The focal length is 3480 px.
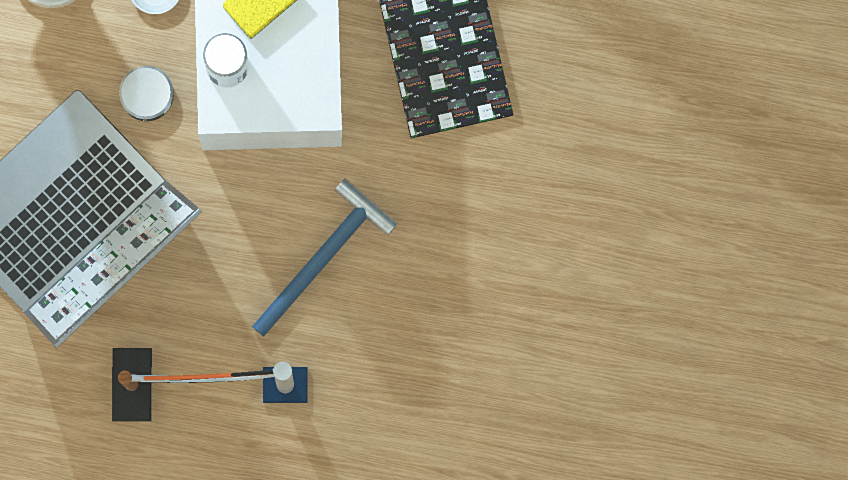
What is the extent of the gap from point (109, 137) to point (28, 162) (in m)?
0.133

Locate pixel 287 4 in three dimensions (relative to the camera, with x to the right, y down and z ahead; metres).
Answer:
(-0.208, -0.359, 5.304)

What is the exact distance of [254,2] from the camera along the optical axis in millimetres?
5302

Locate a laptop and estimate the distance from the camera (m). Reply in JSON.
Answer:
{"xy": [79, 217], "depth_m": 5.482}

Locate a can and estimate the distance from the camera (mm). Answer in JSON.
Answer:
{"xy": [226, 60], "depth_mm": 5199}

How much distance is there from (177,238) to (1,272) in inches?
11.07

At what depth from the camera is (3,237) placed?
5.477m

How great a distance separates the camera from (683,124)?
18.166 ft

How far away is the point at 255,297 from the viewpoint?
5.491 meters

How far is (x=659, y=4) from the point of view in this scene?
555.5 centimetres

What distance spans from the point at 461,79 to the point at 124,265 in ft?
2.037

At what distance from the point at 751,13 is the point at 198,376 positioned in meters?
1.079

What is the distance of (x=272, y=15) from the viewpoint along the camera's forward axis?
17.392ft

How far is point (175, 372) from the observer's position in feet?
17.965

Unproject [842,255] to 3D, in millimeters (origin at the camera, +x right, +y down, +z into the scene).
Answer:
(664, 25, 5524)

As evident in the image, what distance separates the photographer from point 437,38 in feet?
18.118
